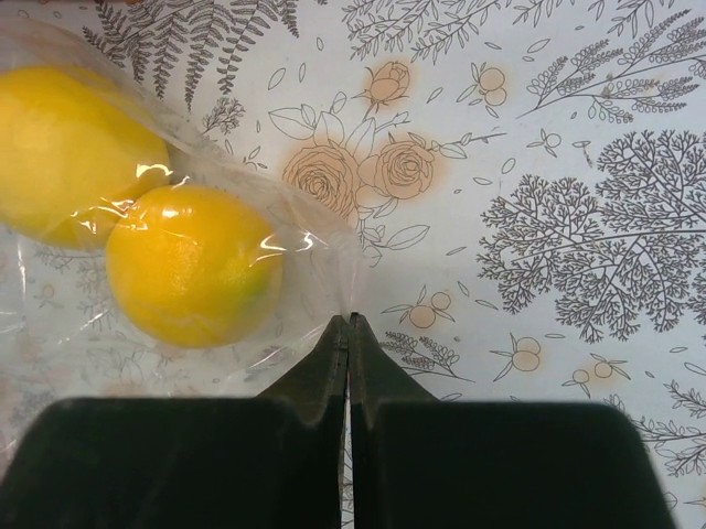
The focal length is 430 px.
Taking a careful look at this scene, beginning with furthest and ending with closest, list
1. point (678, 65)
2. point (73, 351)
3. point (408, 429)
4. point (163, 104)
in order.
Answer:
point (73, 351) > point (163, 104) > point (678, 65) > point (408, 429)

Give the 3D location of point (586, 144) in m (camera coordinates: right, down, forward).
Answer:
(0.094, -0.051, 0.174)

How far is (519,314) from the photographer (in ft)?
0.606

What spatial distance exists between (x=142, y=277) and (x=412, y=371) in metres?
0.120

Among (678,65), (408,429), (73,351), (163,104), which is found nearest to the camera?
(408,429)

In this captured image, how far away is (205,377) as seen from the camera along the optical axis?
22.8 cm

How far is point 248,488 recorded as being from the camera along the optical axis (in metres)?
0.030

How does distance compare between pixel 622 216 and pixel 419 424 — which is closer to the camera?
pixel 419 424

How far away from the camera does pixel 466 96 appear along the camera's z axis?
18.6 centimetres

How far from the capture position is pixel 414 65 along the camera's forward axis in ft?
0.627

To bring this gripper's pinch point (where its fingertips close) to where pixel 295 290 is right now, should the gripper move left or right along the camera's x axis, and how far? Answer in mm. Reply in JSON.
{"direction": "left", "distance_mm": 25}

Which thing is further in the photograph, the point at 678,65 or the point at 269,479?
the point at 678,65

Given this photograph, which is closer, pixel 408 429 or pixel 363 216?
pixel 408 429

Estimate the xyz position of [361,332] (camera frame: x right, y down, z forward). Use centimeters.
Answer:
(0.2, 1.8, 12.2)

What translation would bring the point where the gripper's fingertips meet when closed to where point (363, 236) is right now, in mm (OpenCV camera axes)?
(6, -34, 52)

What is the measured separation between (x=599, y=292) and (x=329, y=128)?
138mm

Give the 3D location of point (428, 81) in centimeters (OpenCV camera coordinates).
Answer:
(3.3, -8.3, 19.0)

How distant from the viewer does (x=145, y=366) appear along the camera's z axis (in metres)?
0.238

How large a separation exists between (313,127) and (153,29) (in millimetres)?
107

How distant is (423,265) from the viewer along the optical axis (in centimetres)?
19.5

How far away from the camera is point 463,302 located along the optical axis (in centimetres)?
19.1

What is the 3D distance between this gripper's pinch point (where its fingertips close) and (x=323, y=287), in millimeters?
50

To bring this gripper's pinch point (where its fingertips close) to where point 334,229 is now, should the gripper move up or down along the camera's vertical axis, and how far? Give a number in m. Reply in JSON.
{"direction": "up", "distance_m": 0.038}

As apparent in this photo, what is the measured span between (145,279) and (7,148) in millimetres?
72

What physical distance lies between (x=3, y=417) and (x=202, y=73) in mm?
245

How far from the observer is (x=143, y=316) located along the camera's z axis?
0.167 meters

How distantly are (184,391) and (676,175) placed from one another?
0.816ft
